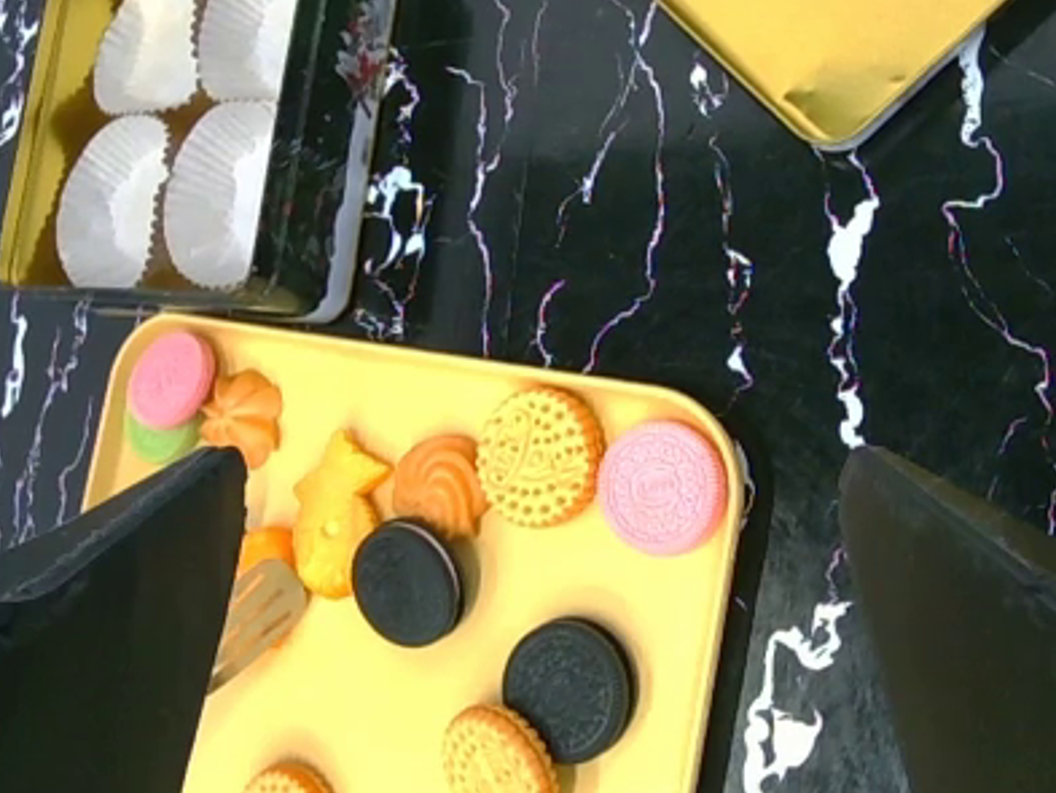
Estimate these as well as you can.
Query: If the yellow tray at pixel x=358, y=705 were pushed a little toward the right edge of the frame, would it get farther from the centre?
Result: No.
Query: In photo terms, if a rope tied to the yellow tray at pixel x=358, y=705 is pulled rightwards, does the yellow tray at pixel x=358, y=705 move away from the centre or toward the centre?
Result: Toward the centre.
